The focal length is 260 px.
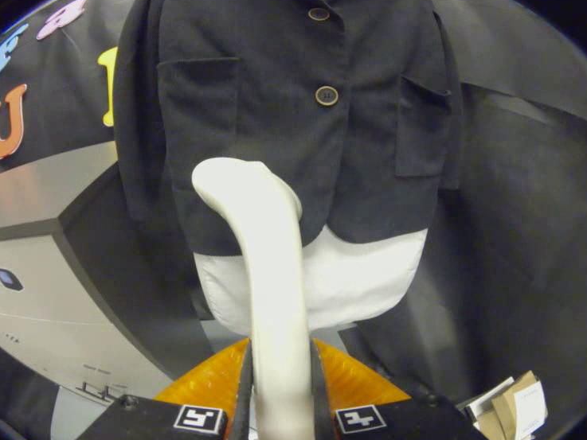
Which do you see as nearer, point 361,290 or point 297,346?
point 297,346

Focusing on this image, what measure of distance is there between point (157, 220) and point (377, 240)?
0.28 metres

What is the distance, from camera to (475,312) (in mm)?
554

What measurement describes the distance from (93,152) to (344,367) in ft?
1.42

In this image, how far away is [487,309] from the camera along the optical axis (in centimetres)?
51.0

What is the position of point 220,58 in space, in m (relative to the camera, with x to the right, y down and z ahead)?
(-0.065, -0.172, 0.181)

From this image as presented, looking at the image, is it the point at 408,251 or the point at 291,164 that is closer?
the point at 291,164

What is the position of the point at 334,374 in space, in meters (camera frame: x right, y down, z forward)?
(0.019, 0.080, 0.096)

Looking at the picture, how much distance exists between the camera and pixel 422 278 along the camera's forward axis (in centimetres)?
76.7

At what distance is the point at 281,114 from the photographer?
0.739 ft

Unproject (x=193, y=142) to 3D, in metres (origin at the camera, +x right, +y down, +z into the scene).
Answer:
(-0.091, -0.085, 0.215)

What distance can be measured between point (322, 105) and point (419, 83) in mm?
133

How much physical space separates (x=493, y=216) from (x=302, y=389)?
61.2 centimetres

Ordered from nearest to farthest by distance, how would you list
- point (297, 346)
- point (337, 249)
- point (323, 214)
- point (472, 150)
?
point (297, 346) < point (323, 214) < point (337, 249) < point (472, 150)

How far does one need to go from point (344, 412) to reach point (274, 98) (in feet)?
0.85

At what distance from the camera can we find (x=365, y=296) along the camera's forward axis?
1.145ft

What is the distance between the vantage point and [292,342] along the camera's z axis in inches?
4.26

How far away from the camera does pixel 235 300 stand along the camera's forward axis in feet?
1.00

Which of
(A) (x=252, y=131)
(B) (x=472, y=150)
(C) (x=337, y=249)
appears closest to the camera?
(A) (x=252, y=131)

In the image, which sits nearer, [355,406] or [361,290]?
[355,406]

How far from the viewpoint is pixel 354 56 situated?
21.0 centimetres

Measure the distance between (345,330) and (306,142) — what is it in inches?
47.39

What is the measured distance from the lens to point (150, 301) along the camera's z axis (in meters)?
0.32
